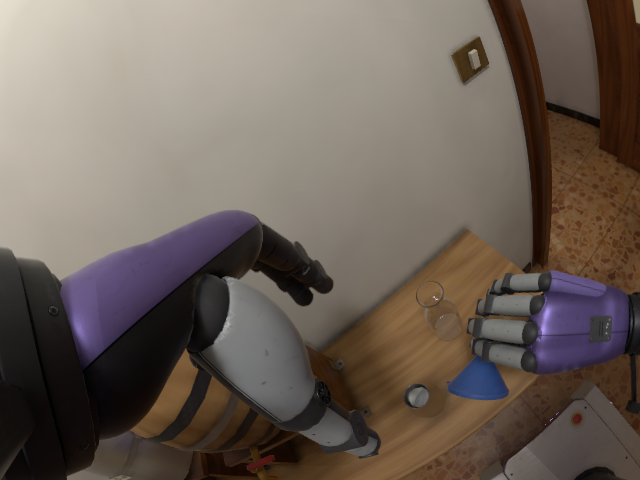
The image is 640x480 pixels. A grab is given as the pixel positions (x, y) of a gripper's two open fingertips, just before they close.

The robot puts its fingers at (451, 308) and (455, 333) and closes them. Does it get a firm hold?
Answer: No

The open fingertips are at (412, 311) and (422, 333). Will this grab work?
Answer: No

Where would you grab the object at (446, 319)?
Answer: [[423, 316], [449, 295]]

